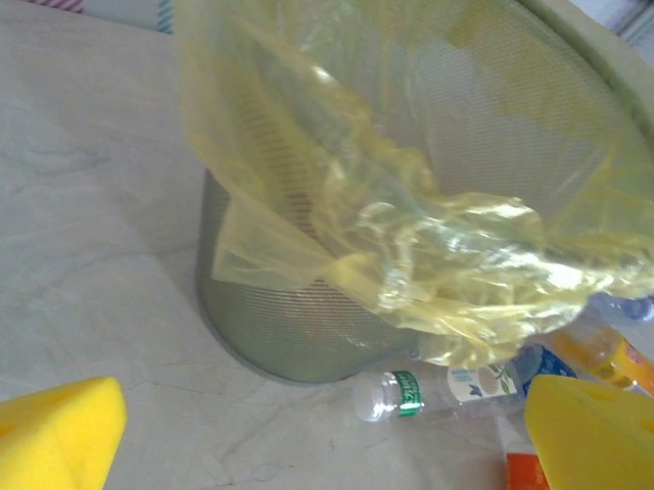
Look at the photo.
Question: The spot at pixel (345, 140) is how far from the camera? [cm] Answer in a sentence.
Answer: The photo places the spot at pixel (345, 140) at a depth of 12.2 cm.

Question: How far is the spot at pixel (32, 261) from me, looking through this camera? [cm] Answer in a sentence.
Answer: In this image, the depth of the spot at pixel (32, 261) is roughly 33.4 cm.

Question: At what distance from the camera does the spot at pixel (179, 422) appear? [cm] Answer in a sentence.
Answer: Seen from the camera, the spot at pixel (179, 422) lies at a depth of 31.3 cm.

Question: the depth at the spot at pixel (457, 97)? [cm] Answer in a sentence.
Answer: The distance from the camera to the spot at pixel (457, 97) is 33.9 cm.

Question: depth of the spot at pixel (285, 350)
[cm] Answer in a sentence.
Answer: Seen from the camera, the spot at pixel (285, 350) lies at a depth of 29.6 cm.

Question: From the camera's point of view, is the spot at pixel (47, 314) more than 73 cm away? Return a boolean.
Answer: False

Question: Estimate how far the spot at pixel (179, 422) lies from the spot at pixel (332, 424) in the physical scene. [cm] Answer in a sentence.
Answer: From the spot at pixel (332, 424) to the spot at pixel (179, 422) it is 13.0 cm.

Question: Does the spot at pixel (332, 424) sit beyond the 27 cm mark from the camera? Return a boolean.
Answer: True

